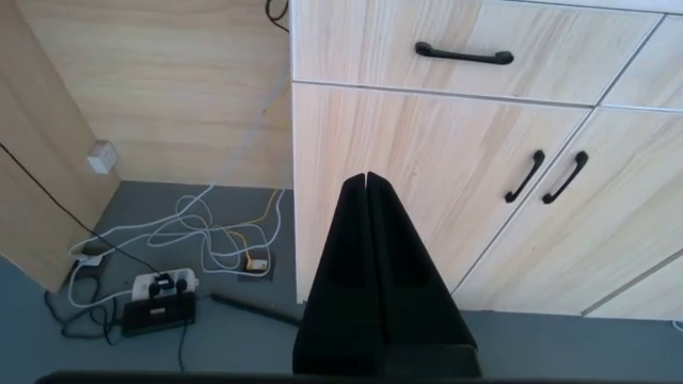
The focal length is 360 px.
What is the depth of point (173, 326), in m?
1.020
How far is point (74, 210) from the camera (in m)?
1.087
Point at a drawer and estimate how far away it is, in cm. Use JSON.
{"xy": [572, 44], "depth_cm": 43.1}
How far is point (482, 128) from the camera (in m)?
0.534
